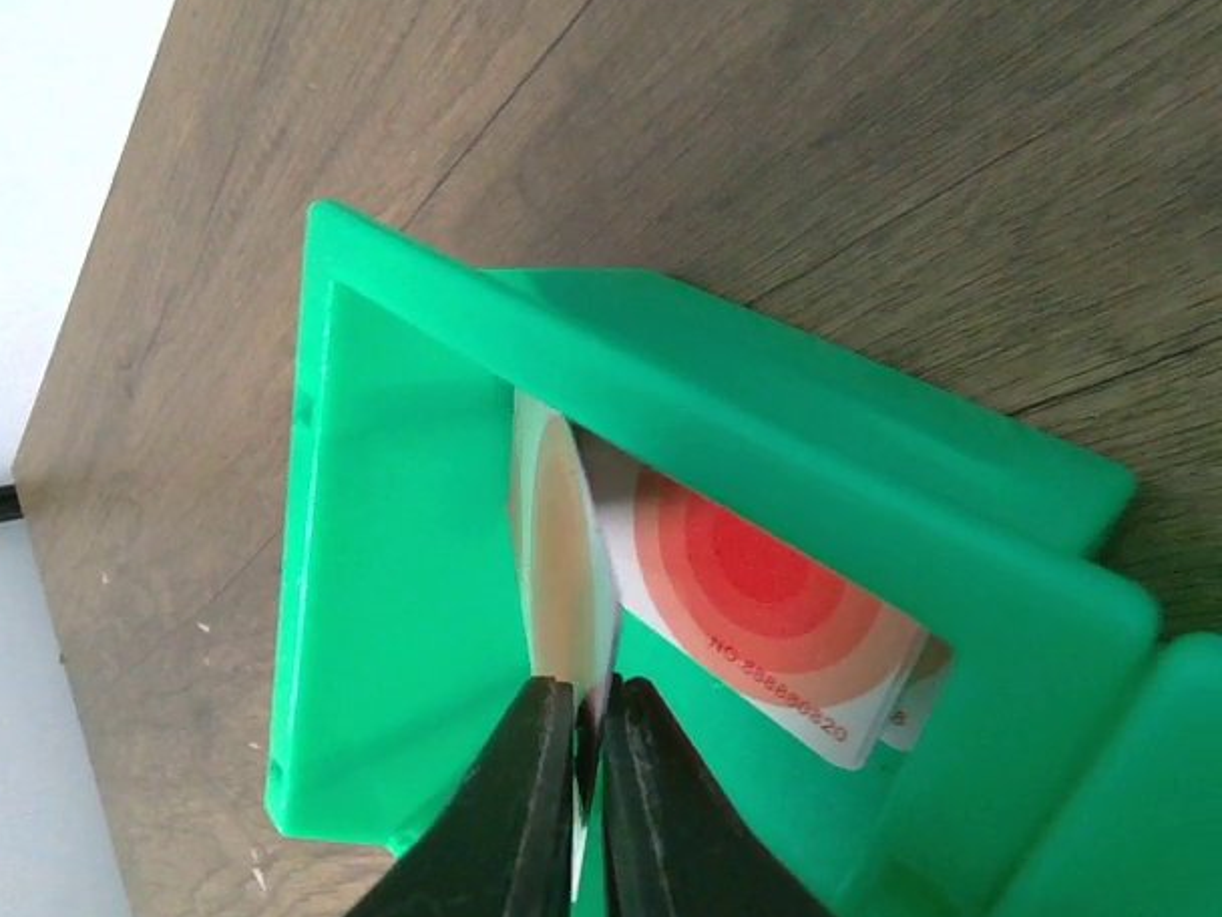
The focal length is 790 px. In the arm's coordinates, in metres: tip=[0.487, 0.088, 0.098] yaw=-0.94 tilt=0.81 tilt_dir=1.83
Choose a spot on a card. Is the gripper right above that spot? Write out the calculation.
Card: at (794, 636)
Spot straight below the gripper: (789, 616)
Gap right in the picture ≈ 0.001 m
Gap up in the picture ≈ -0.003 m
Picture right, in the arm's axes = (cos(yaw), sin(yaw)) = (cos(-0.94), sin(-0.94)) = (0.590, -0.808)
Picture up, in the arm's axes = (-sin(yaw), cos(yaw)) = (0.808, 0.590)
Move = gap right * picture right + gap up * picture up = 0.001 * (0.590, -0.808) + (-0.003) * (0.808, 0.590) = (-0.002, -0.003) m
Target = tip + move = (0.487, 0.088) + (-0.002, -0.003) = (0.485, 0.085) m
Distance to move = sqrt((-0.002)^2 + (-0.003)^2) = 0.004 m
Lined up (within 0.02 m)? 0.004 < 0.02, so yes
